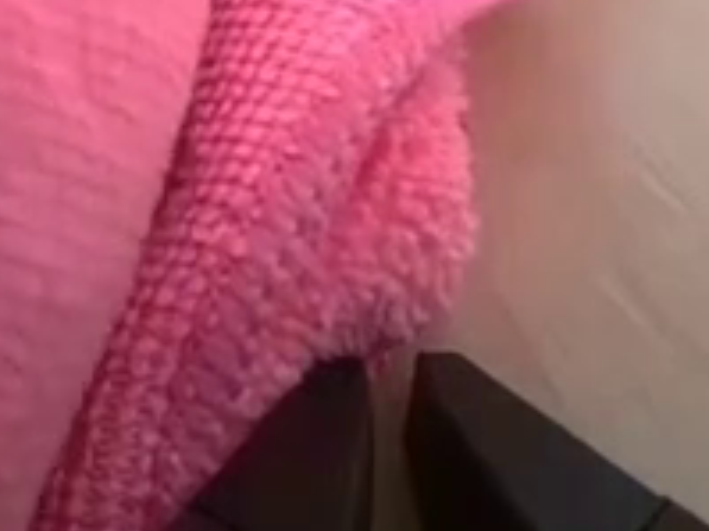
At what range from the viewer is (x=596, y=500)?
0.255ft

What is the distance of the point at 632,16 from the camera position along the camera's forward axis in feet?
0.350

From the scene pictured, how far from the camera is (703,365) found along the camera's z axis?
0.099 m

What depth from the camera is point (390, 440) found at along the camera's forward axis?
4.19 inches

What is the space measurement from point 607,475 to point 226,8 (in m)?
0.048

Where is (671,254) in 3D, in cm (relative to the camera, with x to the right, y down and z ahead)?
(2.7, -0.1, 10.2)

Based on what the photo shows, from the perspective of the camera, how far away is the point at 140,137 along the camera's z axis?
0.079m

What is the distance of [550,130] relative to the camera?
0.354 ft

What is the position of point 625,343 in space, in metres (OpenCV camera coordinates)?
(0.023, 0.007, 0.102)

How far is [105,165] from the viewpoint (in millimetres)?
76

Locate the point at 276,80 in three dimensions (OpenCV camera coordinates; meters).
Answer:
(-0.007, -0.015, 0.094)

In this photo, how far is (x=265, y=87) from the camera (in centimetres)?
9.4

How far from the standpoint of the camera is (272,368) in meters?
0.096
